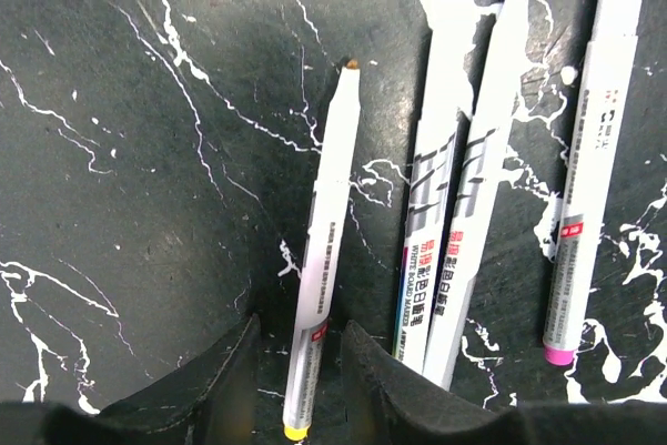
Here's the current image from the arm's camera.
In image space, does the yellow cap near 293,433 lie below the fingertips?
Yes.
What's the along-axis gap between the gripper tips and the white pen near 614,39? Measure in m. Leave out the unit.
0.025
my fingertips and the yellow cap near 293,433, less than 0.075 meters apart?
Yes.
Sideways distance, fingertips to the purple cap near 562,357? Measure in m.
right 0.088
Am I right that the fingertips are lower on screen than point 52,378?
No.
